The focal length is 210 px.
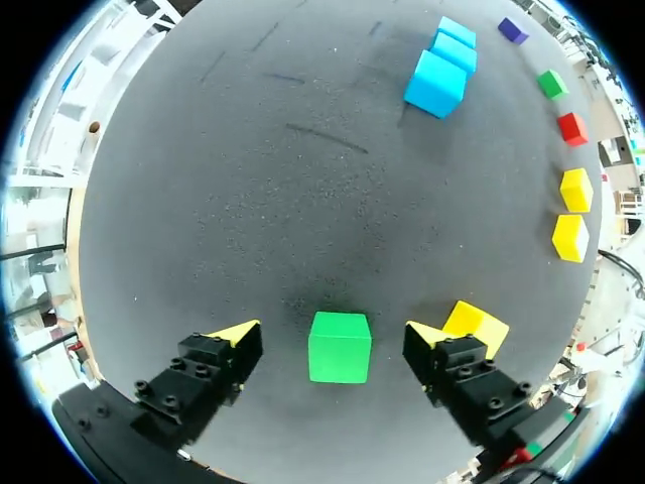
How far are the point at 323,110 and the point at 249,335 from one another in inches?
5.28

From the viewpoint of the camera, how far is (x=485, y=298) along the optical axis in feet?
0.386

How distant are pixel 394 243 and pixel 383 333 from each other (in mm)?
56

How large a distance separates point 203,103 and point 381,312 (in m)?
0.198

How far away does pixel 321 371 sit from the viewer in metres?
0.094

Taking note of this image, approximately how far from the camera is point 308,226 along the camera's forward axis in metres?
0.118

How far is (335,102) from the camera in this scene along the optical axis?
0.365 ft

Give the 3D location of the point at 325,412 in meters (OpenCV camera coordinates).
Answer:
(-0.006, 0.131, 0.130)

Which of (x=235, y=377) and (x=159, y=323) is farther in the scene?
(x=159, y=323)

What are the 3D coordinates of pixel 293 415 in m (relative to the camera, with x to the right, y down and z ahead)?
(-0.031, 0.139, 0.131)

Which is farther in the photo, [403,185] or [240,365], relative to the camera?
[403,185]

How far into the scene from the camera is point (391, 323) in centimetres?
12.1

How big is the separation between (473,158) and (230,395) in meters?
0.186

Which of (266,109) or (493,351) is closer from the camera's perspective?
(493,351)

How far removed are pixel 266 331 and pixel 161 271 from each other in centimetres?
9.7

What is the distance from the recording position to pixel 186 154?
0.117 meters

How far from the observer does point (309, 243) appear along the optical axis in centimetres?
11.9

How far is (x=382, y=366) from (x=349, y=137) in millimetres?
148

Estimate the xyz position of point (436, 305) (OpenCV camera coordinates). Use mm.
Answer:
(66, 37, 119)

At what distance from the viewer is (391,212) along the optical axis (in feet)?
0.381

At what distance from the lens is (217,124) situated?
0.115m
